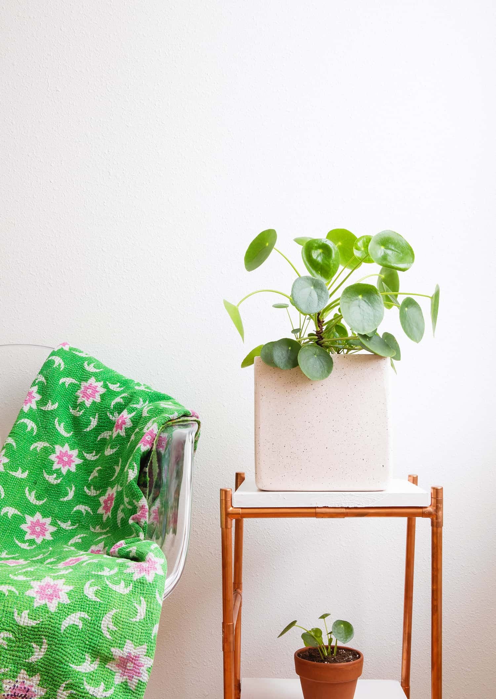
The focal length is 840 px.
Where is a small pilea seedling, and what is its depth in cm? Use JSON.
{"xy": [318, 637], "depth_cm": 135.7}
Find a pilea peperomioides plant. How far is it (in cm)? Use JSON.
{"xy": [339, 301], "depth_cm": 125.2}
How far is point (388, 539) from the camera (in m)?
1.56
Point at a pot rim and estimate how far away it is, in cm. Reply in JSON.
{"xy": [330, 665], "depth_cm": 129.0}
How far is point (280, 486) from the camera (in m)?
1.23
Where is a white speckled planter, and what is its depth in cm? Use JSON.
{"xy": [323, 427], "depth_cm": 123.0}
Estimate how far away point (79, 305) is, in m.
1.61
